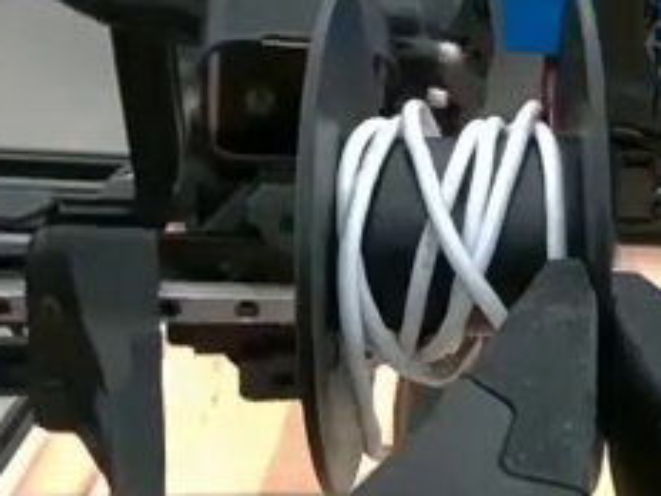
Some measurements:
Which lies at the greater depth: the point at (41,84) or the small black reel at (386,249)?
Answer: the point at (41,84)
Camera-to-point at (579,161) range? Measure in mm.
Answer: 117 millimetres
does the point at (514,457) sit closer to the lens than the point at (280,363) does
Yes or no?
Answer: yes
